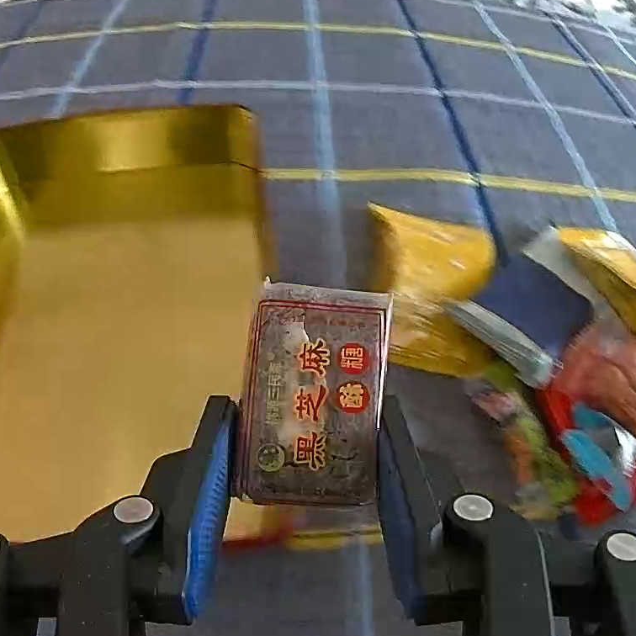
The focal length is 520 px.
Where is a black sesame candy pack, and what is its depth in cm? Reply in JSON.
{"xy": [317, 393], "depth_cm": 10.9}
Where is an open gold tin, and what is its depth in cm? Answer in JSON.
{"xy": [88, 330], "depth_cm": 25.1}
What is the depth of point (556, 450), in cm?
21.5
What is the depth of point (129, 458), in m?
0.21
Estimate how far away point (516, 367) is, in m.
0.23
